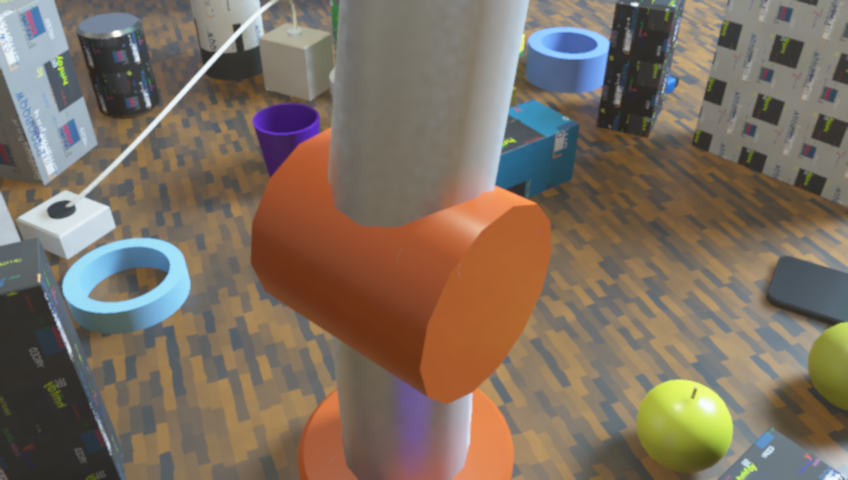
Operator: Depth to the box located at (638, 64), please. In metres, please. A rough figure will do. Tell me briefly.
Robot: 0.83m, roughly.
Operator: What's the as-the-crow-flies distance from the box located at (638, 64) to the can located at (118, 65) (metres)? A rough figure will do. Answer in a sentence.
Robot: I'd say 0.61m.
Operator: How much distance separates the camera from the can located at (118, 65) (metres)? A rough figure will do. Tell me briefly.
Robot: 0.87m, roughly.
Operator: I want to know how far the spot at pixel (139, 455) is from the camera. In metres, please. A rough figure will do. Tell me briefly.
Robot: Roughly 0.52m from the viewpoint.
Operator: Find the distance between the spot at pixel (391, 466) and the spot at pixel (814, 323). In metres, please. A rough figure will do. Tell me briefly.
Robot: Close to 0.40m.
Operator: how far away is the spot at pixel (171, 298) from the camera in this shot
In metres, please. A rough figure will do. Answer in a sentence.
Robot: I'd estimate 0.63m.
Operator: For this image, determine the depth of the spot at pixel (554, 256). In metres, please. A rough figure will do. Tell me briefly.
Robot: About 0.70m from the camera.
